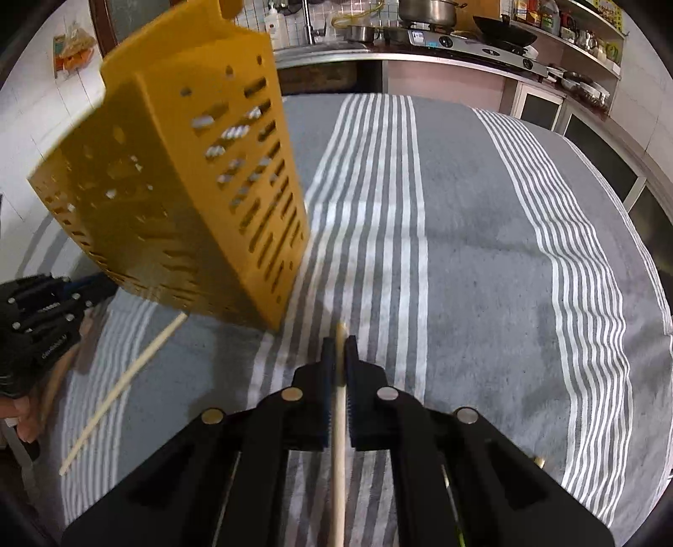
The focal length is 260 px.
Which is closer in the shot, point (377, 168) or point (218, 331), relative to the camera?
point (218, 331)

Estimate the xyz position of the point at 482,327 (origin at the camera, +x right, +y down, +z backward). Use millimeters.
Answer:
(77, 27, -119)

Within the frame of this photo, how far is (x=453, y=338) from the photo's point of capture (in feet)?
0.389

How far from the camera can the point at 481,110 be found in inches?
10.78

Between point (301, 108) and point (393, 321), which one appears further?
point (301, 108)

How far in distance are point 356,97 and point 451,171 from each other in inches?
7.80

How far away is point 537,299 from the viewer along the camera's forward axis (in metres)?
0.122

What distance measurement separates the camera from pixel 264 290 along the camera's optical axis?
113mm

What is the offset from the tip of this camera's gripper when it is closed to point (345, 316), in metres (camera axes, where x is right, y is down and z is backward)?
(0.003, -0.016, -0.003)

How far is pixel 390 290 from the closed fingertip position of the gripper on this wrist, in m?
0.041

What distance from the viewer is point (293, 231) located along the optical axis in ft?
0.449

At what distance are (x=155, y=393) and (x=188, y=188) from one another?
125 mm

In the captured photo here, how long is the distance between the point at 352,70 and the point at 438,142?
31.18 inches

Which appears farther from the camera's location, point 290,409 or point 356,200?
point 356,200

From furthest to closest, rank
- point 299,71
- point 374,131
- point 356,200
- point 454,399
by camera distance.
point 299,71, point 374,131, point 356,200, point 454,399

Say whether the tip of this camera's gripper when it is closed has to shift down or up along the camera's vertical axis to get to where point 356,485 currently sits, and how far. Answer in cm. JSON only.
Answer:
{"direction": "down", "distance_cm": 5.6}

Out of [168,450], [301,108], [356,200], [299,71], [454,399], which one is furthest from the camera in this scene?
[299,71]

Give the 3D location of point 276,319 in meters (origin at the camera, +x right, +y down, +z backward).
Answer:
(-0.031, 0.022, -0.129)

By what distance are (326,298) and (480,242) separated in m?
0.104

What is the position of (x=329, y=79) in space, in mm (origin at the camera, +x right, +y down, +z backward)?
(-26, -707, -735)

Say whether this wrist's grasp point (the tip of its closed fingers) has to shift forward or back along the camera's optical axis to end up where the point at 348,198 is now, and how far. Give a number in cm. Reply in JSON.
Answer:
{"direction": "forward", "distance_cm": 4.9}

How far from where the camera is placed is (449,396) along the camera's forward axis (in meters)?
0.104

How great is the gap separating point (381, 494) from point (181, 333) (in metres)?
0.139

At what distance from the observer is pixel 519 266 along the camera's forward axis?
13.5cm

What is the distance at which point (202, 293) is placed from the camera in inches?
4.39

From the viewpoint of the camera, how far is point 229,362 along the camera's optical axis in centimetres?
12.3

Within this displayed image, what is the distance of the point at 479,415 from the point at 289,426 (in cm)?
5.7
